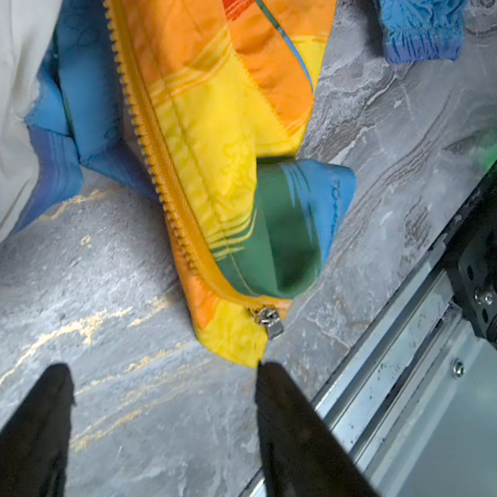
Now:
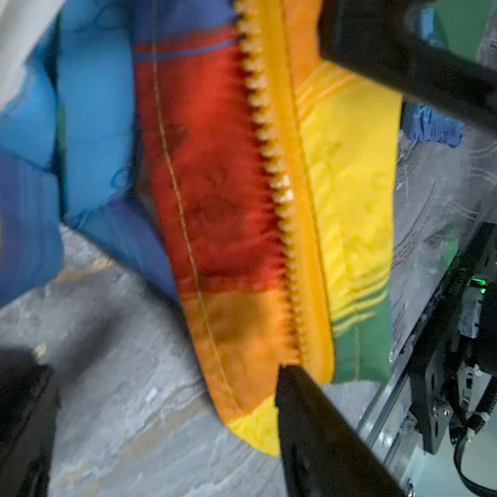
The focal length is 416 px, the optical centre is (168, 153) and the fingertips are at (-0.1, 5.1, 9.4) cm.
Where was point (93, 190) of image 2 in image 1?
[93, 142]
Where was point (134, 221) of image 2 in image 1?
[125, 159]
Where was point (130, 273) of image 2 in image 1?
[133, 192]
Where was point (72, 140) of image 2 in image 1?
[75, 115]
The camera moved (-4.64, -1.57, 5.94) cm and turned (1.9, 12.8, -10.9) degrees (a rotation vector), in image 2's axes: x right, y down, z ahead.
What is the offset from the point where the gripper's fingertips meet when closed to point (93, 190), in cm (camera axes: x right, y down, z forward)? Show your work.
Match in image 1: (93, 142)
Lens distortion: small
Without the rotation = (93, 142) rotated by (-1.9, -12.8, 10.9) degrees = (-6, 131)
Shift in x = -6 - 93 = -99 px
Pixels from centre = -6 - 168 = -174 px
Depth = (focal length · move right - pixels from centre · move ahead) / shift = (416 · (-4.64) - (-174) · 5.94) / (-99) = (-1930.24 - (-1033.56)) / (-99) = -896.68 / (-99) = 9.1 cm
Right of the camera = (x - centre x) · depth / focal length = (93 - 168) · 9.1 / 416 = -1.6 cm
Down from the camera = (y - centre y) · depth / focal length = (190 - 153) · 9.1 / 416 = 0.8 cm
From the fingertips = (right, down, depth) - fingertips = (-1.6, 0.8, 9.1) - (-0.1, 5.1, 9.4) = (-1.5, -4.3, -0.3) cm
If I closed now, would that point be between the fingertips? no
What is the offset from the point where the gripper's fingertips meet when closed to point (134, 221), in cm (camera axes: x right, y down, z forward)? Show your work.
Match in image 1: (125, 159)
Lens distortion: small
Without the rotation = (125, 159) rotated by (-1.9, -12.8, 10.9) degrees = (26, 156)
Shift in x = 26 - 134 = -108 px
Pixels from centre = 26 - 168 = -142 px
Depth = (focal length · move right - pixels from centre · move ahead) / shift = (416 · (-4.64) - (-142) · 5.94) / (-108) = (-1930.24 - (-843.48)) / (-108) = -1086.76 / (-108) = 10.1 cm
Right of the camera ≈ -0.8 cm
Down from the camera ≈ 1.5 cm
From the fingertips = (right, down, depth) - fingertips = (-0.8, 1.5, 10.1) - (-0.1, 5.1, 9.4) = (-0.7, -3.6, 0.7) cm
If I closed now, would that point be between the fingertips? no
